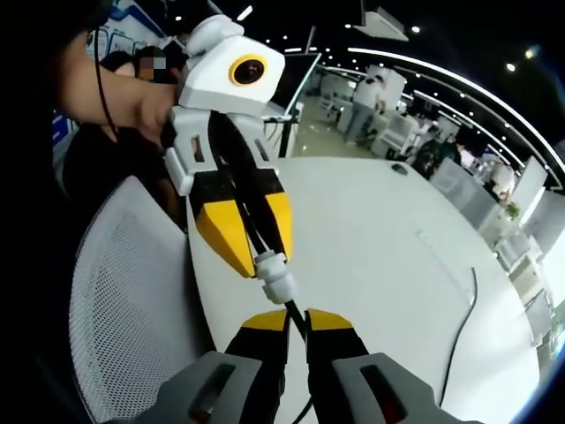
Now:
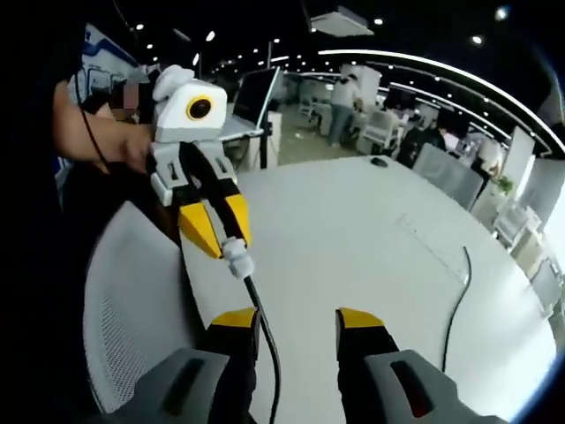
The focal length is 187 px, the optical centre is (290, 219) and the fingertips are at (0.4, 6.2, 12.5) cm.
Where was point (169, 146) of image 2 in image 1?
[197, 114]
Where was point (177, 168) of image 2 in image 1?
[204, 146]
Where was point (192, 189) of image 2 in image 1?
[221, 179]
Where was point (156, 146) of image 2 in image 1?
[179, 111]
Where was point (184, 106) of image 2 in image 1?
[227, 64]
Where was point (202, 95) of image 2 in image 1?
[255, 55]
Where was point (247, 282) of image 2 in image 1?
[289, 304]
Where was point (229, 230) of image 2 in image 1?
[268, 240]
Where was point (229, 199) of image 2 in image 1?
[270, 198]
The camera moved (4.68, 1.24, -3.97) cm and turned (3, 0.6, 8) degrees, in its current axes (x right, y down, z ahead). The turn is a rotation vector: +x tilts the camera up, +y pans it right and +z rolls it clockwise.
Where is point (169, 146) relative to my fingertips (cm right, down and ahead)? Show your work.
Same point in image 1: (197, 114)
Lens distortion: too large to triangulate
Estimated depth ≈ 15.3 cm
Right of the camera ≈ -12.5 cm
Down from the camera ≈ -7.6 cm
Offset = (right, down, depth) - fingertips = (-12.5, -7.6, 15.3) - (0.4, 6.2, 12.5) = (-12.9, -13.8, 2.8) cm
Between the fingers? no
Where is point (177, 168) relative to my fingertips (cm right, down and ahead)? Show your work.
Same point in image 1: (204, 146)
Lens distortion: too large to triangulate
Estimated depth ≈ 14.9 cm
Right of the camera ≈ -10.7 cm
Down from the camera ≈ -4.9 cm
Offset = (right, down, depth) - fingertips = (-10.7, -4.9, 14.9) - (0.4, 6.2, 12.5) = (-11.1, -11.1, 2.4) cm
Between the fingers? no
